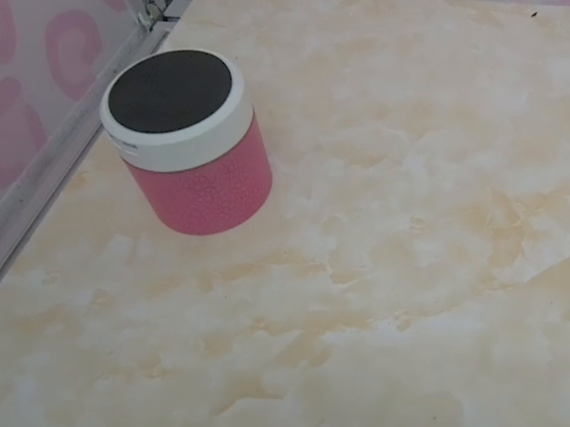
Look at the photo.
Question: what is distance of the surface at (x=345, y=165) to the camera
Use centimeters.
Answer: 27.7 centimeters

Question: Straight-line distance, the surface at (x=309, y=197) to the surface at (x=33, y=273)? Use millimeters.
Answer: 132 millimeters

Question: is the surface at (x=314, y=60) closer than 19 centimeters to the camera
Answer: no

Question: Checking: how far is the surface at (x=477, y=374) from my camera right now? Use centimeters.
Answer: 19.0 centimeters

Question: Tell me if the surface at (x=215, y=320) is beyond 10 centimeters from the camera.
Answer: yes

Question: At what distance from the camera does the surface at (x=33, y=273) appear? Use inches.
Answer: 10.8 inches

